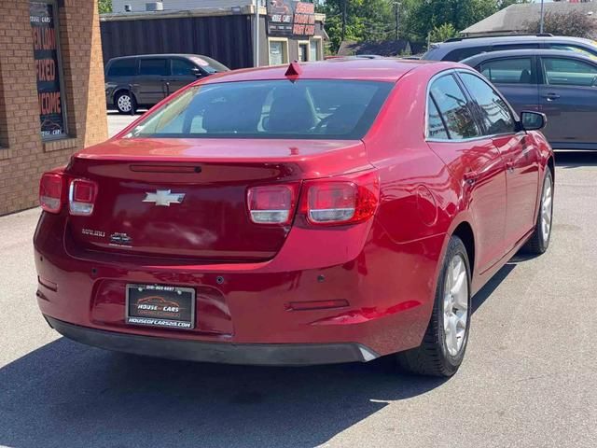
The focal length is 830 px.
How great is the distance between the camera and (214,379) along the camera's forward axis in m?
4.50

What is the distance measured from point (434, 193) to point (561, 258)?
3176mm

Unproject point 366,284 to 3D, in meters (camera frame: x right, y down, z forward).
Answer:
(0.29, 0.26, 3.63)

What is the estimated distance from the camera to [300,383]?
14.5 feet

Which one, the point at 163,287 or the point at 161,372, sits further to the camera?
the point at 161,372

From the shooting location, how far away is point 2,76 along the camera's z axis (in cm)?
897

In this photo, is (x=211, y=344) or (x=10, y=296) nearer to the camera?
(x=211, y=344)

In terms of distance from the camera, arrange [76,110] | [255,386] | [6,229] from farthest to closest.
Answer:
1. [76,110]
2. [6,229]
3. [255,386]

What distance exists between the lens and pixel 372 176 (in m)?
3.76

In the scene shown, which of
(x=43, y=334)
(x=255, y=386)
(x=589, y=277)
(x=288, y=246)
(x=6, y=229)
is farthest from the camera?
(x=6, y=229)

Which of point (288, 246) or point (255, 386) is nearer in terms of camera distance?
point (288, 246)

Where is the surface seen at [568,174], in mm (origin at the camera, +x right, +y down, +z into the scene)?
(3744, -692, 11570)

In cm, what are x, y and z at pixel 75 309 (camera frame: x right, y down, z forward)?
(-106, 41, 396)

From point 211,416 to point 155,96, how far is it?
74.0ft

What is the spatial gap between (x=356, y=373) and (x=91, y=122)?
23.7 ft

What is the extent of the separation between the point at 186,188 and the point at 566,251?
14.5 ft

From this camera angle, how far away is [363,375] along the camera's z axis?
4.50m

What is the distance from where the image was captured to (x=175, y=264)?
3734 millimetres

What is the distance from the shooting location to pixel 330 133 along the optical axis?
4168 mm

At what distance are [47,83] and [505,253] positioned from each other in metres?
6.53

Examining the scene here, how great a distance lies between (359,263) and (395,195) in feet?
1.43

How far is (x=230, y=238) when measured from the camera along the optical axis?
368 centimetres

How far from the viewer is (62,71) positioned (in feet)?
33.7
